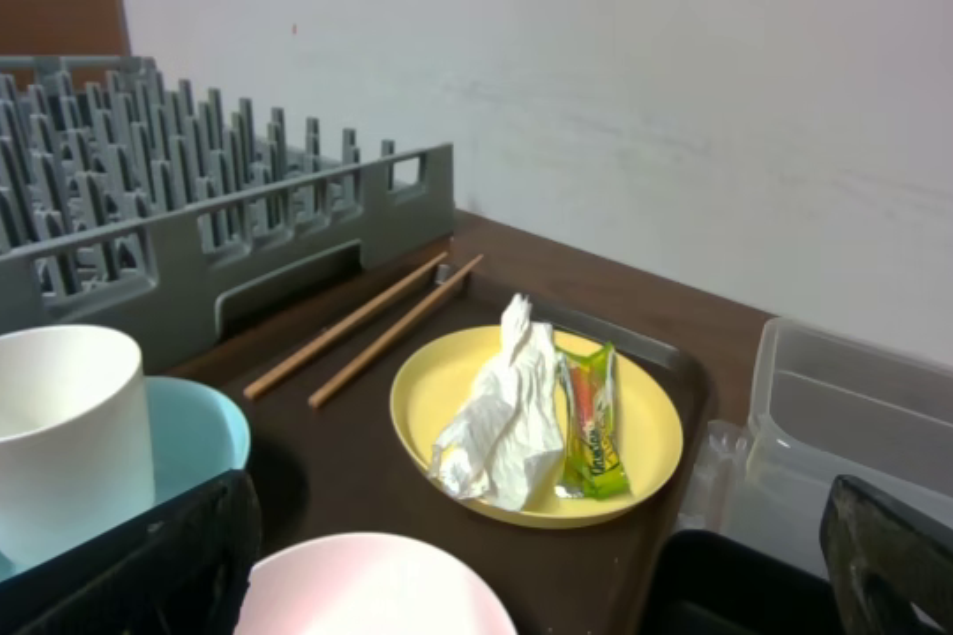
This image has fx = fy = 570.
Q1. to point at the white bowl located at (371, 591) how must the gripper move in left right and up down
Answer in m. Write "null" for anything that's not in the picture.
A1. 0.067 left / 0.130 down

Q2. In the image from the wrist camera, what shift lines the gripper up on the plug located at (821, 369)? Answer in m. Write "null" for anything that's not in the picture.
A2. null

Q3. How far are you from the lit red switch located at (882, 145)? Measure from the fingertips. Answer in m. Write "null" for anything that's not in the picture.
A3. null

